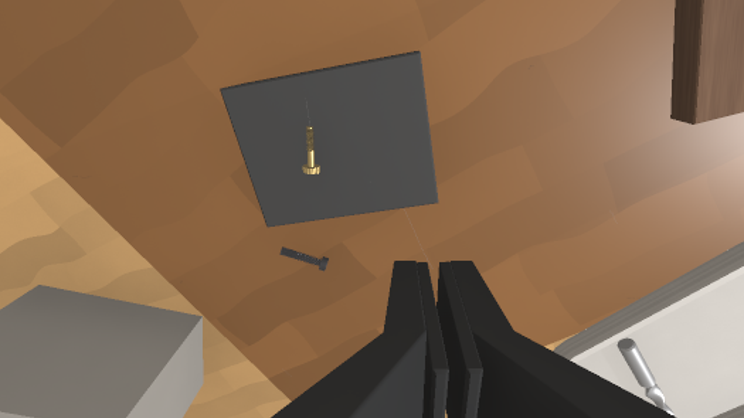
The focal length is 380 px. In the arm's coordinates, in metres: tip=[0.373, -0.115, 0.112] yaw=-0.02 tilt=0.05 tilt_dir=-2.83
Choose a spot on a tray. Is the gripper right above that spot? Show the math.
Tray: at (730, 336)
Spot straight below the gripper: (418, 174)
Error right in the image ≈ 0.187 m
Error up in the image ≈ -0.106 m
Image right, in the arm's axes = (cos(yaw), sin(yaw)) = (cos(-0.02), sin(-0.02)) = (1.000, -0.020)
Image up, in the arm's axes = (-sin(yaw), cos(yaw)) = (0.020, 1.000)
Move = error right × image right + error up × image up = 0.187 × (1.000, -0.020) + (-0.106) × (0.020, 1.000) = (0.185, -0.110) m
Goal = tip + move = (0.373, -0.115) + (0.185, -0.110) = (0.558, -0.225) m
Length of the move = √(0.185² + (-0.110)²) = 0.215 m
Lined up (within 0.02 m)? 0.215 ≥ 0.02, so no
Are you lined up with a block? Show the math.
Block: at (719, 36)
Spot straight below the gripper: (418, 174)
Error right in the image ≈ 0.113 m
Error up in the image ≈ 0.051 m
Image right, in the arm's axes = (cos(yaw), sin(yaw)) = (cos(-0.02), sin(-0.02)) = (1.000, -0.020)
Image up, in the arm's axes = (-sin(yaw), cos(yaw)) = (0.020, 1.000)
Move = error right × image right + error up × image up = 0.113 × (1.000, -0.020) + 0.051 × (0.020, 1.000) = (0.114, 0.049) m
Goal = tip + move = (0.373, -0.115) + (0.114, 0.049) = (0.487, -0.066) m
Length of the move = √(0.114² + 0.049²) = 0.124 m
Lined up (within 0.02 m)? 0.124 ≥ 0.02, so no
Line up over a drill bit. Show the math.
Drill bit: at (642, 373)
Spot straight below the gripper: (418, 174)
Error right in the image ≈ 0.138 m
Error up in the image ≈ -0.127 m
Image right, in the arm's axes = (cos(yaw), sin(yaw)) = (cos(-0.02), sin(-0.02)) = (1.000, -0.020)
Image up, in the arm's axes = (-sin(yaw), cos(yaw)) = (0.020, 1.000)
Move = error right × image right + error up × image up = 0.138 × (1.000, -0.020) + (-0.127) × (0.020, 1.000) = (0.135, -0.130) m
Goal = tip + move = (0.373, -0.115) + (0.135, -0.130) = (0.508, -0.245) m
Length of the move = √(0.135² + (-0.130)²) = 0.187 m
Lined up before the move (within 0.02 m)? 0.187 ≥ 0.02, so no
